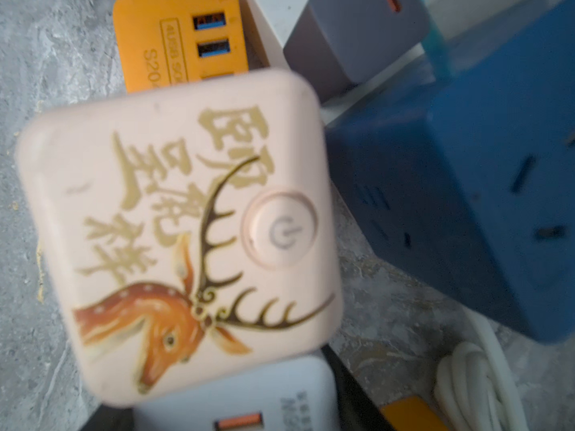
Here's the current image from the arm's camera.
- Work out how far the pink deer-printed socket cube at (x=156, y=236) is from the white plug at (x=282, y=382).
- 4.2 centimetres
- What is the depth value of the spot at pixel (x=86, y=10)?
- 10.7 centimetres
- What's the range from the camera to the white plug at (x=282, y=382)?
- 6.4 centimetres
- Of the two, the pink deer-printed socket cube at (x=156, y=236) and the spot at pixel (x=439, y=429), which is closest to the camera?
- the pink deer-printed socket cube at (x=156, y=236)
